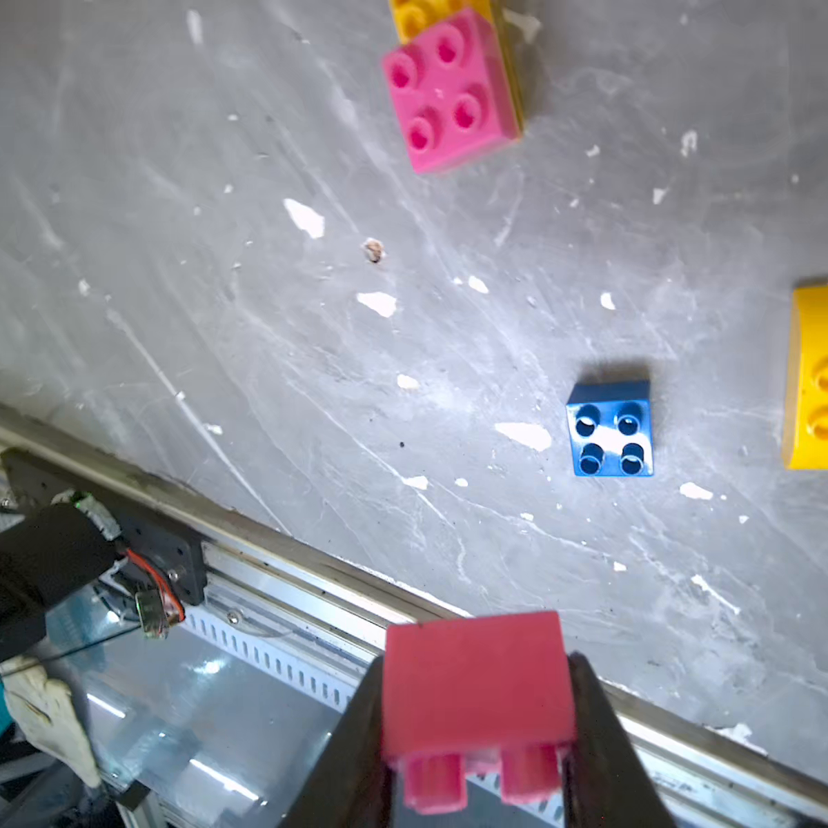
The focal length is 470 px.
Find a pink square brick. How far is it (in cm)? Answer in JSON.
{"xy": [475, 688], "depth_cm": 7.5}
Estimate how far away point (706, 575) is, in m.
0.218
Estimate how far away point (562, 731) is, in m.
0.072
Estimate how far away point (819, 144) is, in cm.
14.6
